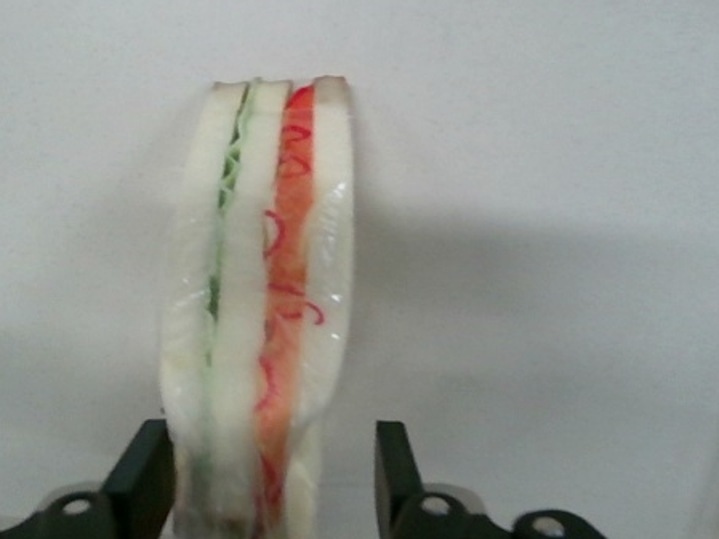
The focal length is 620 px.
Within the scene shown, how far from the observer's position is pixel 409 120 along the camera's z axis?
0.22m

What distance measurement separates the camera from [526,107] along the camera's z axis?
21.8cm

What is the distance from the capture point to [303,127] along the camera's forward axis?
0.632 feet

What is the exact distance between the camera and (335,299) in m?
0.17

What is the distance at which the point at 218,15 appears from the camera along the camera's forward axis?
202 mm

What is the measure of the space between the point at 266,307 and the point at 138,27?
0.363 ft

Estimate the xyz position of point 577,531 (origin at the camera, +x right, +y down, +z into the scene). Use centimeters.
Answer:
(3.7, 4.4, 10.8)

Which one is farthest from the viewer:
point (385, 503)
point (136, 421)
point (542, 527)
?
point (136, 421)

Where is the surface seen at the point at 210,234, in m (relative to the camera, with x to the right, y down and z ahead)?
(-0.042, -0.010, 0.171)

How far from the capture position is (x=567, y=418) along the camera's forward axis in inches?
9.95

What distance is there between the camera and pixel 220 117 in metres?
0.20

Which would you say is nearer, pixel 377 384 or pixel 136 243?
pixel 136 243

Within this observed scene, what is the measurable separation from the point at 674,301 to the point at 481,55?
119 mm

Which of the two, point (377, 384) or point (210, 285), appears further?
point (377, 384)

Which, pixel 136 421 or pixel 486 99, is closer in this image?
pixel 486 99

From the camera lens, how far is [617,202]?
230 millimetres

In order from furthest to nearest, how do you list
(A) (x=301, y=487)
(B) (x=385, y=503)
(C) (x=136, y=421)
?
(C) (x=136, y=421) → (A) (x=301, y=487) → (B) (x=385, y=503)

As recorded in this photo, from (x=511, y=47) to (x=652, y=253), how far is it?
0.305 ft

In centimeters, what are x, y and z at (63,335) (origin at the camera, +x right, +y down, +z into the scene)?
(-11.2, 2.5, 22.8)

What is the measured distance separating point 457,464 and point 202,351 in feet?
0.46

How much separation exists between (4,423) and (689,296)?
0.881 ft

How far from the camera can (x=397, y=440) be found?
0.14 m

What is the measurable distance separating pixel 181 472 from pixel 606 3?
197mm
